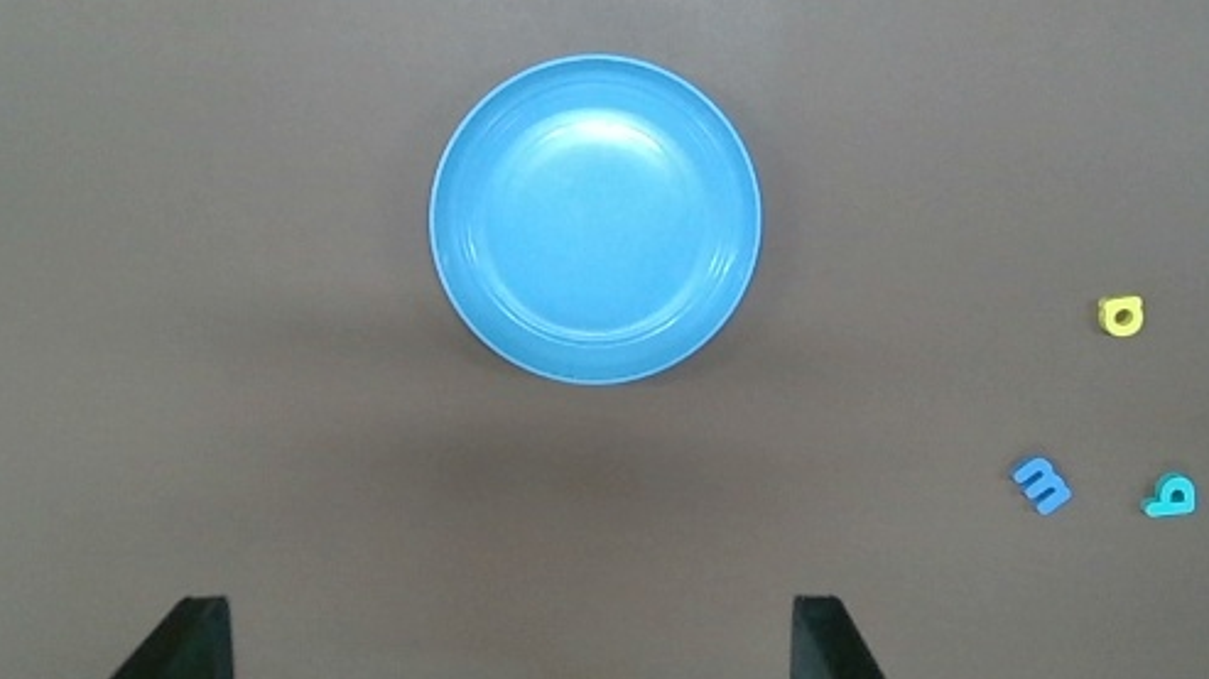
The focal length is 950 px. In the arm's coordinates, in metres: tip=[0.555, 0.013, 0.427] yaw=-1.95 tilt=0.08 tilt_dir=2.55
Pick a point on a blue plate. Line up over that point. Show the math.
Blue plate: pixel (597, 204)
Spot straight below the gripper: (569, 245)
Error right in the image ≈ 0.017 m
Error up in the image ≈ 0.024 m
Image right, in the arm's axes = (cos(yaw), sin(yaw)) = (cos(-1.95), sin(-1.95)) = (-0.370, -0.929)
Image up, in the arm's axes = (-sin(yaw), cos(yaw)) = (0.929, -0.370)
Move = error right × image right + error up × image up = 0.017 × (-0.370, -0.929) + 0.024 × (0.929, -0.370) = (0.016, -0.025) m
Target = tip + move = (0.555, 0.013) + (0.016, -0.025) = (0.571, -0.012) m
Length of the move = √(0.016² + (-0.025)²) = 0.030 m
Lined up already (within 0.02 m)? 0.030 ≥ 0.02, so no
